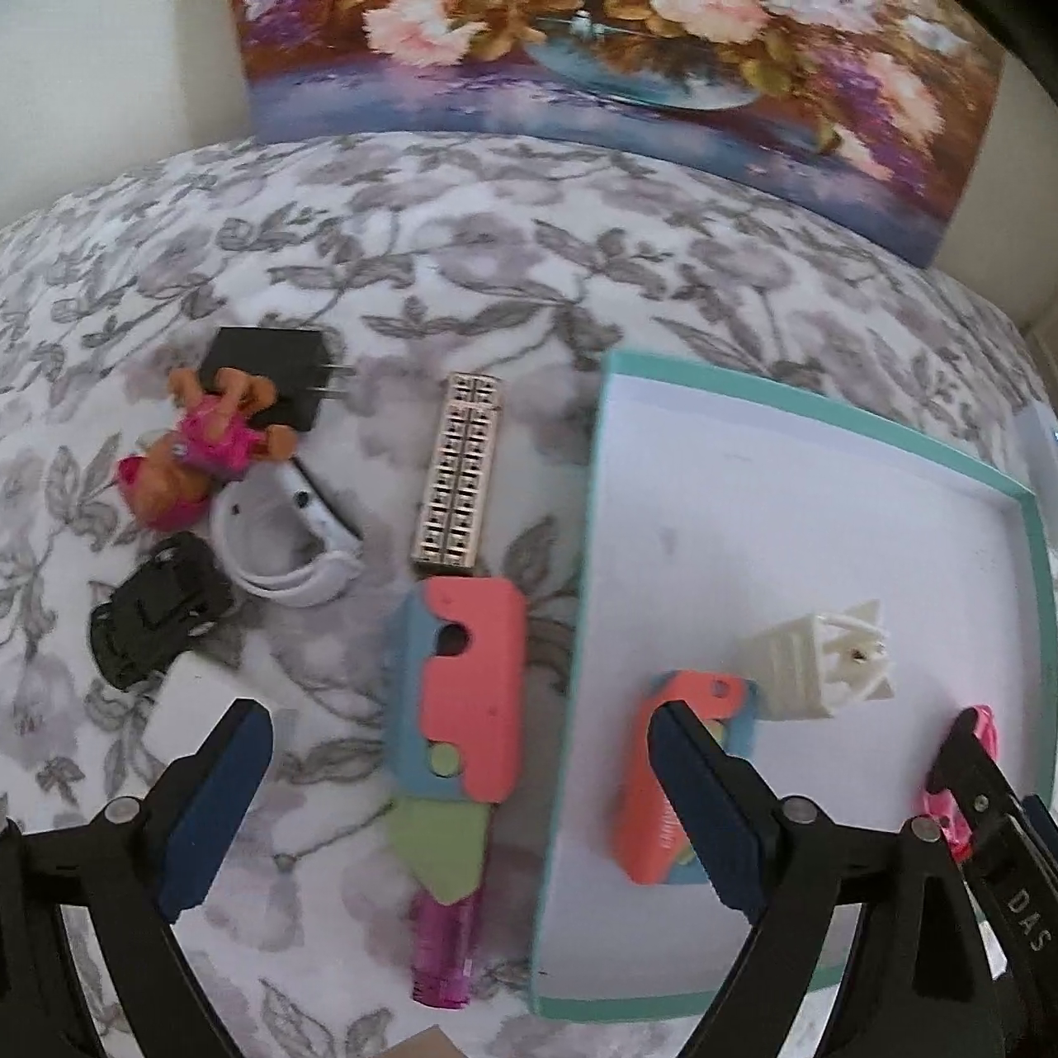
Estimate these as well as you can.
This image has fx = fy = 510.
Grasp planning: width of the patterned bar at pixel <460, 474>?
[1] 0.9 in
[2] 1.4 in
[1]
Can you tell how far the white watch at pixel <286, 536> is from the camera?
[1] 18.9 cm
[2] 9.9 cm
[1]
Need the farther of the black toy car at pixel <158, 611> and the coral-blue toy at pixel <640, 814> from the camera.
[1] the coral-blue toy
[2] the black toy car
[2]
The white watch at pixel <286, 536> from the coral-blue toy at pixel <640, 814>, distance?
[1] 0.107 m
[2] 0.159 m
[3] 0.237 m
[2]
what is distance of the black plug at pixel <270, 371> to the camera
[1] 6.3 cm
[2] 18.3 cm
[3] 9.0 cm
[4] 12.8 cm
[2]
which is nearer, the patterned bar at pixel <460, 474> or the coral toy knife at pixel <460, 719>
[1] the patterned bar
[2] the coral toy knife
[2]
